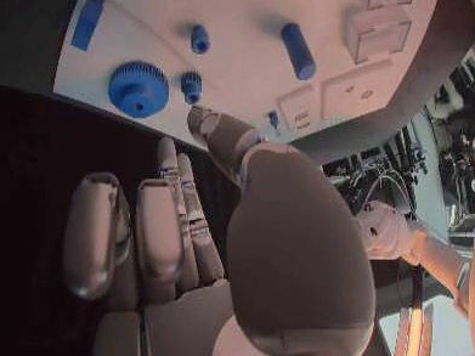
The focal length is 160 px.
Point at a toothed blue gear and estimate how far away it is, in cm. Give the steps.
Position in the image: (137, 89)
Endpoints: (138, 61), (138, 117)
Span in the image = 117 − 61 = 56 px
Actual span ≈ 4.6 cm
Distance from the camera = focal length × actual span ÷ span in the image = 160 × 4.6 ÷ 56 = 13.1 cm
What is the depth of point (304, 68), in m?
0.09
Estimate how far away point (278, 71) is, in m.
0.15
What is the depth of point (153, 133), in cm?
22.0
